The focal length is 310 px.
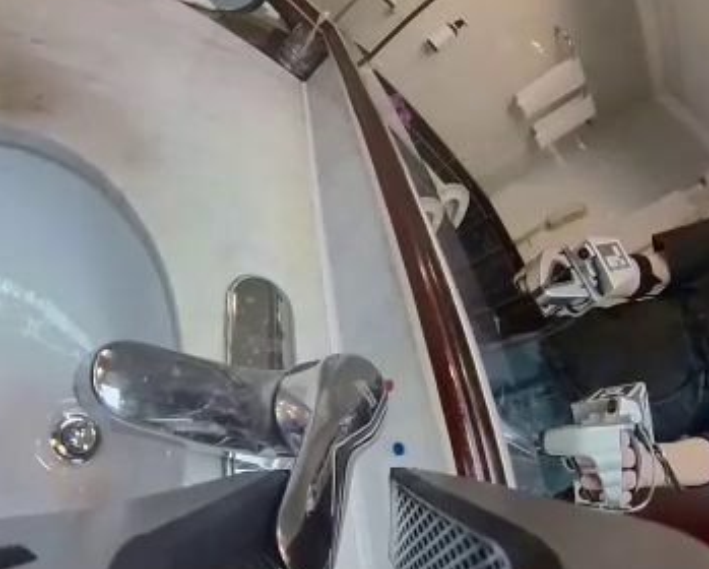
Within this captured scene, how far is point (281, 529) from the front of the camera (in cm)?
7.1

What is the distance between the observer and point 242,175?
1.150ft

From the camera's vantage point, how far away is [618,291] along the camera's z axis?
1.284 ft

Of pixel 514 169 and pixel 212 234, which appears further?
pixel 514 169

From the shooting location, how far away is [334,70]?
590 mm

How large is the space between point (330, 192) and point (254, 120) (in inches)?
6.80

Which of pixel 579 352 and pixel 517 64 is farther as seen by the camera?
pixel 517 64

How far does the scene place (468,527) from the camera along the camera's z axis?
0.06 meters

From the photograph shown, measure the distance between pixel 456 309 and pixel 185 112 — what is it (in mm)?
387

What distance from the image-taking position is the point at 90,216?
0.21 metres

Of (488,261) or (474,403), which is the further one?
(488,261)

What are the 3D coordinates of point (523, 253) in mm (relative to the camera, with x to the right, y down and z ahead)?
(964, -191, 1645)

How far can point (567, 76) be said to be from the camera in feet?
3.84

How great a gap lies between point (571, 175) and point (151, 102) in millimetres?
1947

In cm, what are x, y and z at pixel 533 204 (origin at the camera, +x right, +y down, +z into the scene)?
(104.4, -48.2, 165.1)

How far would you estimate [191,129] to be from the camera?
0.33 metres

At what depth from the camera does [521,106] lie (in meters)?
1.32

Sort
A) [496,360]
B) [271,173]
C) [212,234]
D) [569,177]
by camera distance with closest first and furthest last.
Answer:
[212,234]
[271,173]
[496,360]
[569,177]

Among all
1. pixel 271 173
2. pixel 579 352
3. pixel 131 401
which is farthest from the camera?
pixel 579 352

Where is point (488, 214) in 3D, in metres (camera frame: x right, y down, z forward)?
(0.845, -0.450, 1.850)

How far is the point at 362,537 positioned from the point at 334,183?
0.42 meters

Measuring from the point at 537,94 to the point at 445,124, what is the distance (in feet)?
1.57

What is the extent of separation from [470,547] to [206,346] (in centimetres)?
21.3
